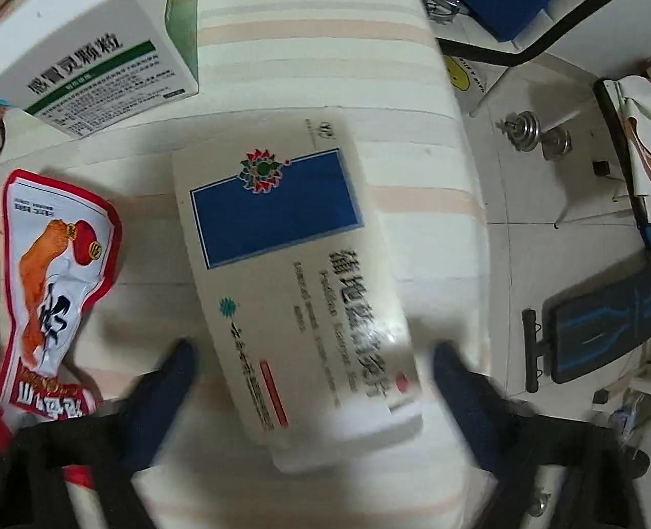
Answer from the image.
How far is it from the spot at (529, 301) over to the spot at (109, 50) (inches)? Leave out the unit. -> 47.2
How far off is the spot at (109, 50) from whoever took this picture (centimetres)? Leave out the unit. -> 7.5
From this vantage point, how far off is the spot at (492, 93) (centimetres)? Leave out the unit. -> 76.8
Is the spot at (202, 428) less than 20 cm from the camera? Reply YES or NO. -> YES
